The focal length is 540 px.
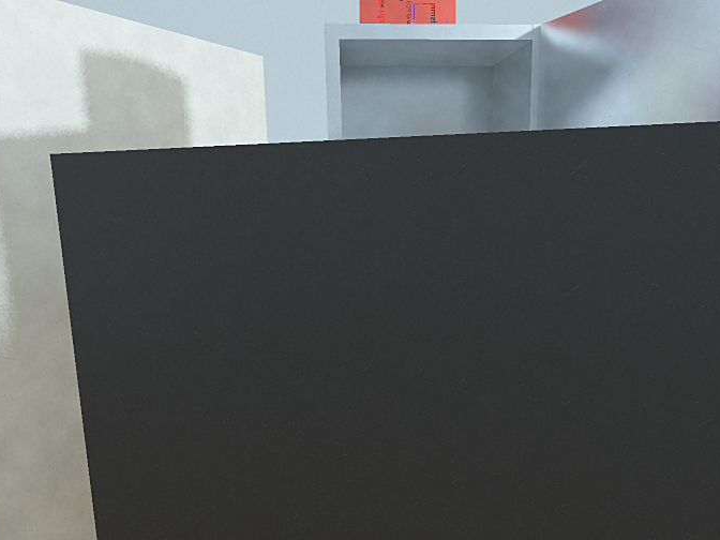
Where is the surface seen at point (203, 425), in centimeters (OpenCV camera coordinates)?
(-15.9, 15.8, 56.0)

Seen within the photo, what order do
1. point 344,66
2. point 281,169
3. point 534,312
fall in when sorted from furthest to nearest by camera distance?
point 344,66 → point 281,169 → point 534,312

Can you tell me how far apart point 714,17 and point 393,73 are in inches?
17.61

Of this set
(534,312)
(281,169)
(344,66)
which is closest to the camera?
(534,312)

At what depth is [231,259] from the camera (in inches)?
19.81

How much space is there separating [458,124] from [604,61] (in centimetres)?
28.8

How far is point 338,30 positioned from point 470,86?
0.861 feet

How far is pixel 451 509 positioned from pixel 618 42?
1.552 ft

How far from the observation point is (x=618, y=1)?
1.757ft

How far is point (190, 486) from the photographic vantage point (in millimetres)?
586

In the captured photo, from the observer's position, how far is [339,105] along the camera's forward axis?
65.5 centimetres

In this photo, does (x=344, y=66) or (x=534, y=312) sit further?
(x=344, y=66)

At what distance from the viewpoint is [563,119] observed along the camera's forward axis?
0.625 metres

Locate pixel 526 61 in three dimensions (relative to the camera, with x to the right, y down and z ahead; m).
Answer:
(0.209, -0.261, 0.675)

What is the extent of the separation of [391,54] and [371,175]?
377 mm

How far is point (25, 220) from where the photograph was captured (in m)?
0.845

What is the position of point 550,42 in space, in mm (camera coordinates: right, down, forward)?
(224, -269, 635)

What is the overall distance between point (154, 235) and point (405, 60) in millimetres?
435

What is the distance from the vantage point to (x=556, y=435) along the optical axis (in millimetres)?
380

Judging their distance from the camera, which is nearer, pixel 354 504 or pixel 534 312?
pixel 534 312

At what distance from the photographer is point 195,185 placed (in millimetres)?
510

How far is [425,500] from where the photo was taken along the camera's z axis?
1.454 ft
